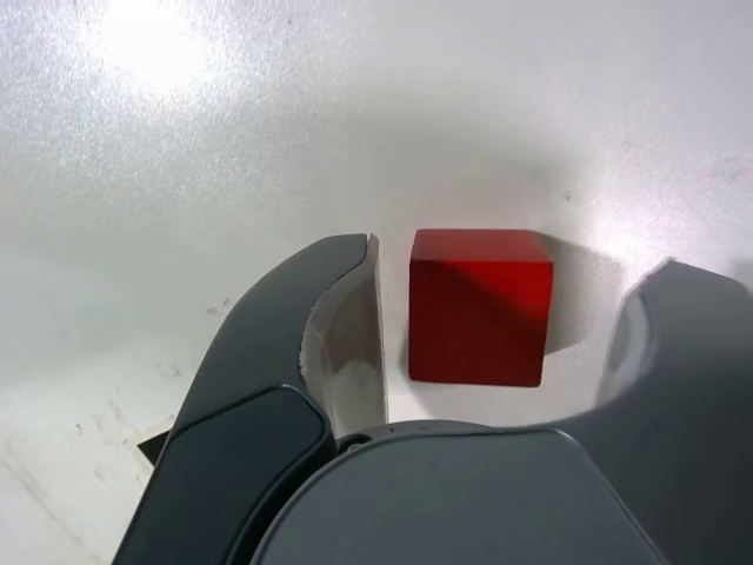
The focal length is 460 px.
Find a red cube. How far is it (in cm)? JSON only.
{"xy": [481, 307], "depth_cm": 12.9}
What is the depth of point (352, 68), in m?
0.153
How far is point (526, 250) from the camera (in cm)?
13.7
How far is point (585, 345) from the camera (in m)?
0.173
